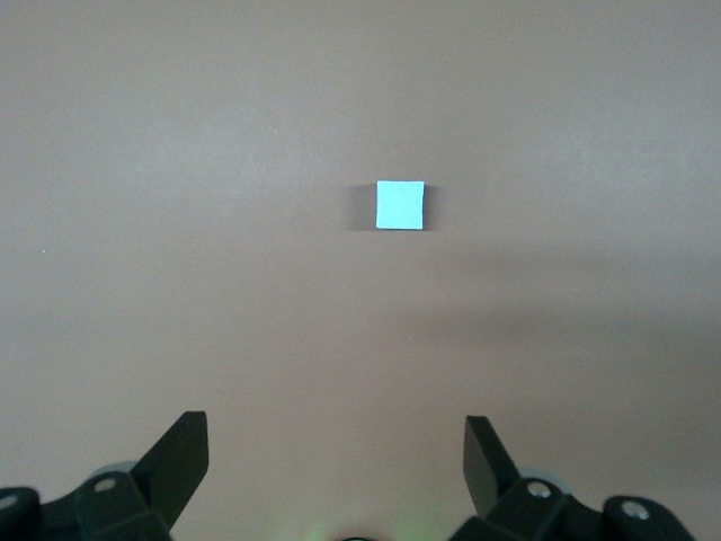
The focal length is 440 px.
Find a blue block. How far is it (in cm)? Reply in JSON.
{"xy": [399, 196], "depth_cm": 54.8}
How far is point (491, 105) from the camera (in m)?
0.585
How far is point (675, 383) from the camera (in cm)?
63.5
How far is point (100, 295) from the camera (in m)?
0.644
